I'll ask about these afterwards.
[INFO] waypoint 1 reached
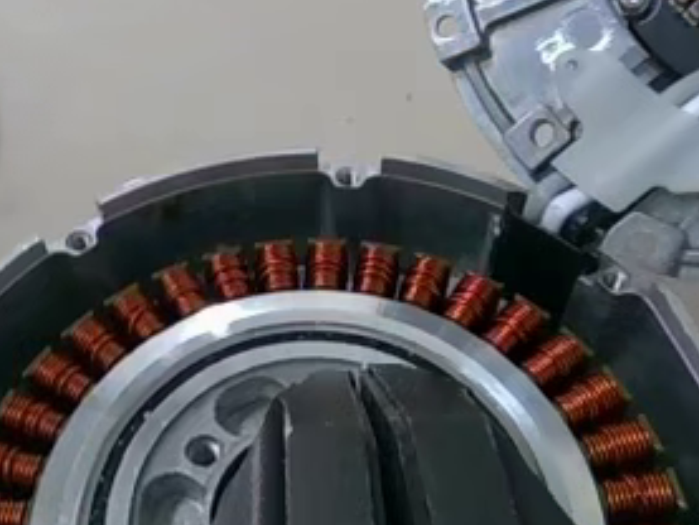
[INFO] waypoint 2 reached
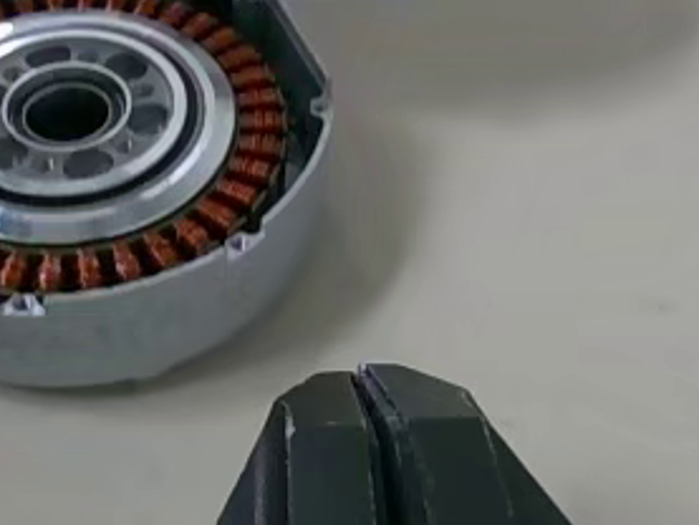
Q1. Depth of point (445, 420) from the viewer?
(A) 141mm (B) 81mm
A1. B

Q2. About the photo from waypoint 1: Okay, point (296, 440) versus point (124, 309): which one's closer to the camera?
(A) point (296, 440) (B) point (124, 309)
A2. A

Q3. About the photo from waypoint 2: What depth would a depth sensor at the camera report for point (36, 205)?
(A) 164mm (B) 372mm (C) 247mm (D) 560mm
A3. A

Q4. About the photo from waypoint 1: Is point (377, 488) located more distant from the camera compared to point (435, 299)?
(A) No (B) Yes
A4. A

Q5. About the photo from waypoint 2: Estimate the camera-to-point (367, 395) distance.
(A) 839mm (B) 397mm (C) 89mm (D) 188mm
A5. C

